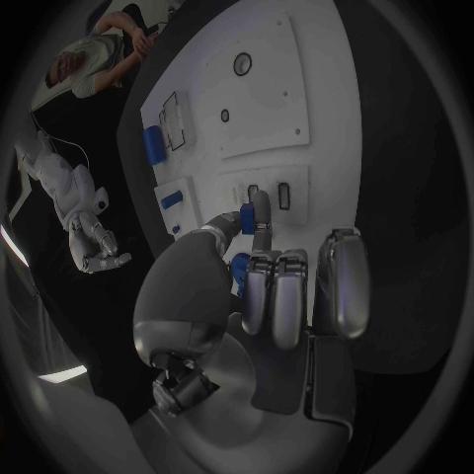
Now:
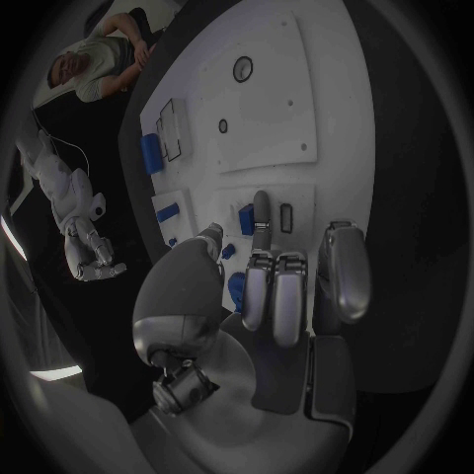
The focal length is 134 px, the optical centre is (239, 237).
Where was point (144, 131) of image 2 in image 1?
[145, 125]
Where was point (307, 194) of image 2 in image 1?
[302, 173]
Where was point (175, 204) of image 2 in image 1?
[178, 192]
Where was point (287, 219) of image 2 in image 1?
[285, 197]
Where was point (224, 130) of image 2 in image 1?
[226, 119]
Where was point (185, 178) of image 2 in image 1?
[188, 166]
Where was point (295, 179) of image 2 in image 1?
[291, 160]
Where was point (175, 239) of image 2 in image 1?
[178, 226]
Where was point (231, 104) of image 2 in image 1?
[232, 95]
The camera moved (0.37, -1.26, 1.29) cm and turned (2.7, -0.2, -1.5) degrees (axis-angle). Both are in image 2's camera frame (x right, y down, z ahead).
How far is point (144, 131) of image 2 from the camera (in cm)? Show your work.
Same point in image 1: (145, 125)
Lens distortion: too large to triangulate
Depth by eye ≈ 22.2 cm
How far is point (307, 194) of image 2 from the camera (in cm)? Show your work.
Same point in image 1: (302, 173)
Lens distortion: too large to triangulate
Depth by eye ≈ 10.3 cm
